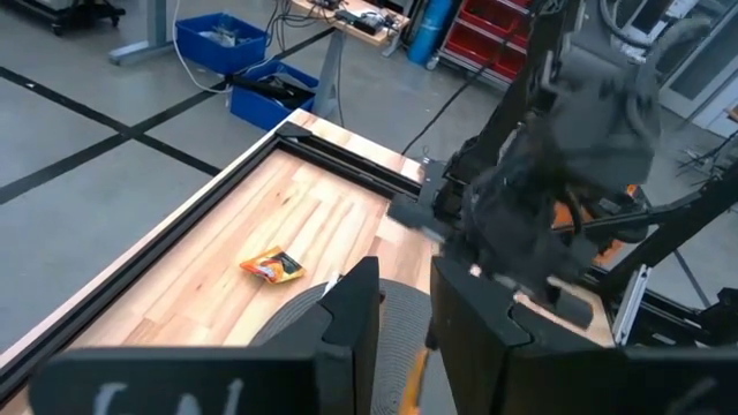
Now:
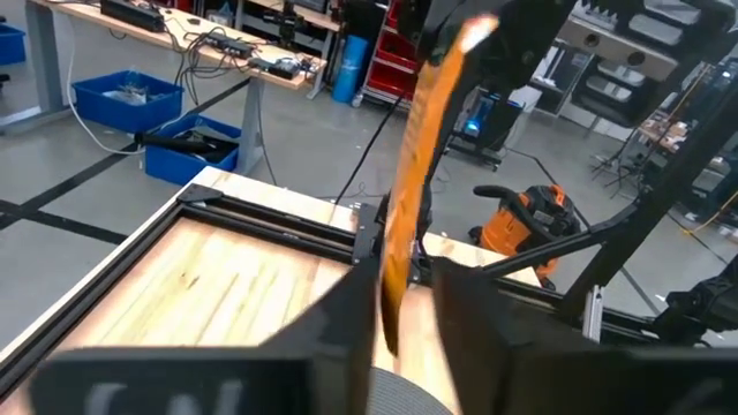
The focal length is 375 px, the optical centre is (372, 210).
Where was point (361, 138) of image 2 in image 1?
[431, 102]
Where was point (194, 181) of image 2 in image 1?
[288, 119]
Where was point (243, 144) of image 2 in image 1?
[319, 95]
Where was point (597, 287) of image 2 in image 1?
[645, 267]
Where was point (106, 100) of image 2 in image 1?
[202, 40]
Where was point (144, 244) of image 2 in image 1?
[250, 166]
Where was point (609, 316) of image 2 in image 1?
[651, 298]
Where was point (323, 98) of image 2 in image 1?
[398, 57]
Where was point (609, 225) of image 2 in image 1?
[669, 208]
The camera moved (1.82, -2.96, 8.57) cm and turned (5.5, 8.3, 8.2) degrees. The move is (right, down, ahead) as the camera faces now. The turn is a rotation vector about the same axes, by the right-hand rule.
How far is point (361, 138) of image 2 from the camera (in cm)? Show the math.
Same point in image 1: (431, 102)
Lens distortion: small
With the camera's turn undone = (431, 102) rotated by (-5.5, -8.3, -8.2) degrees = (363, 138)
Disparity in x = 363 − 361 = 2 px, too small to triangulate
Depth by eye ≈ 355.1 cm
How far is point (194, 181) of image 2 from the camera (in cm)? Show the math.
Same point in image 1: (288, 119)
Lens distortion: small
With the camera's turn undone = (288, 119) rotated by (-5.5, -8.3, -8.2) degrees = (221, 170)
Disparity in x = 221 − 194 = 27 px
Pixels from centre = 221 − 372 = -151 px
Depth = (focal length × move right − pixels from centre × move ahead) / disparity = (375 × 1.82 − (-151) × 8.57) / 27 = (682.5 − (-1294.07)) / 27 = 1976.57 / 27 = 73.2 cm
